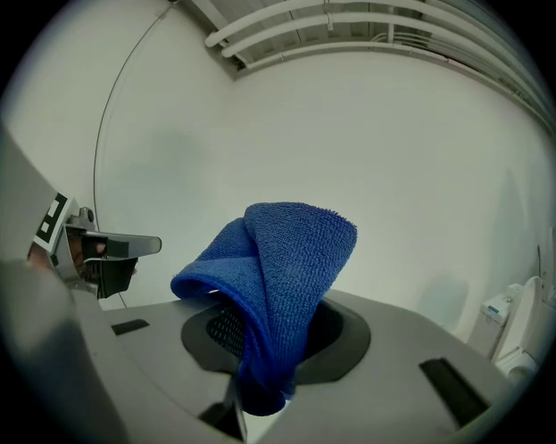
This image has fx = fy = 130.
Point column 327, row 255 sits 6.8 cm from the camera.
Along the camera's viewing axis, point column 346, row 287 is 64.4 cm out.
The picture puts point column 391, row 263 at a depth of 58.0 cm.
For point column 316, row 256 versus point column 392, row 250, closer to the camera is point column 316, row 256.
